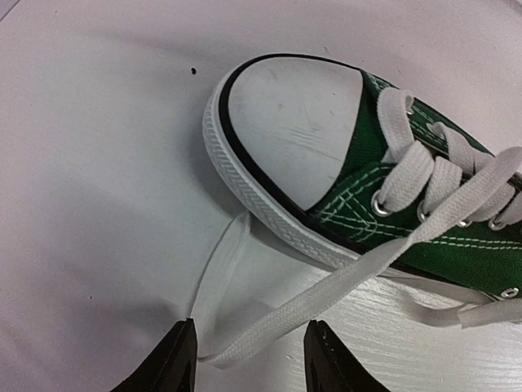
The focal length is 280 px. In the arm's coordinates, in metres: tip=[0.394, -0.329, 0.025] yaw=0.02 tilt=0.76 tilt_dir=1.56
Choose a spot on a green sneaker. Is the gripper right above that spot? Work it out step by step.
Green sneaker: at (352, 169)
Spot straight below the gripper: (253, 324)
Offset right in the picture ≈ 0.031 m
Offset up in the picture ≈ 0.053 m
Picture right, in the arm's axes = (cos(yaw), sin(yaw)) = (cos(0.02), sin(0.02)) = (1.000, 0.020)
Picture up, in the arm's axes = (-sin(yaw), cos(yaw)) = (-0.020, 1.000)
Move = offset right * picture right + offset up * picture up = 0.031 * (1.000, 0.020) + 0.053 * (-0.020, 1.000) = (0.030, 0.054) m
Goal = tip + move = (0.394, -0.329) + (0.030, 0.054) = (0.424, -0.275) m
Length of the move = sqrt(0.030^2 + 0.054^2) = 0.062 m
Lined up (within 0.02 m)? 0.062 >= 0.02, so no
